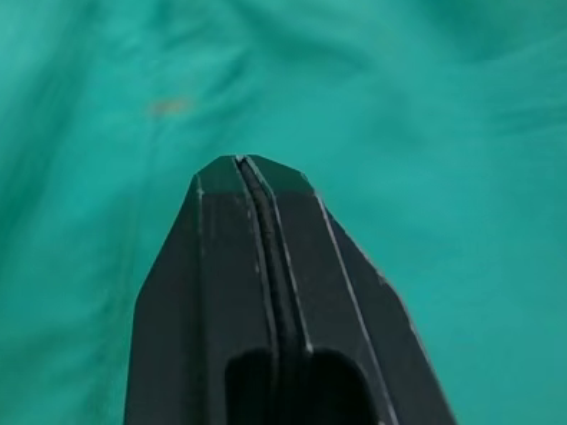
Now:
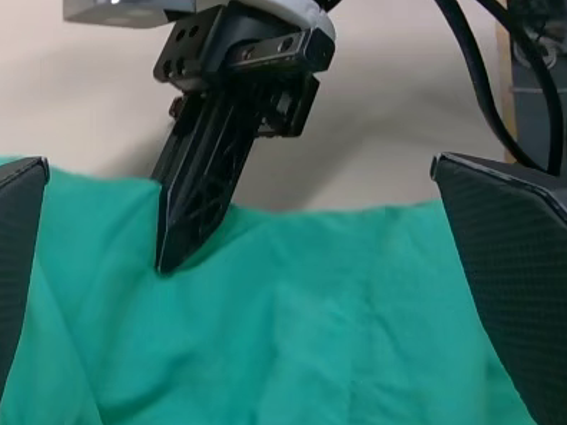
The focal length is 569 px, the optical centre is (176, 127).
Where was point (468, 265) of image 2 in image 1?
on the gripper
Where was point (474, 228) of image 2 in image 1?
on the gripper
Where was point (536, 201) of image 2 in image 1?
on the gripper
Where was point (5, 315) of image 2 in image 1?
on the gripper
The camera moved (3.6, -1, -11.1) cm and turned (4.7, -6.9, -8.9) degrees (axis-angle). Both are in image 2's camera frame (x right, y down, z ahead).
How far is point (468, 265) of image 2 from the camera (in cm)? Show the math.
Match in image 1: it moves with the camera, so can't triangulate
Depth by eye ≈ 9.4 cm
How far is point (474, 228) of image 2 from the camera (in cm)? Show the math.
Match in image 1: it moves with the camera, so can't triangulate
Depth by eye ≈ 9.0 cm
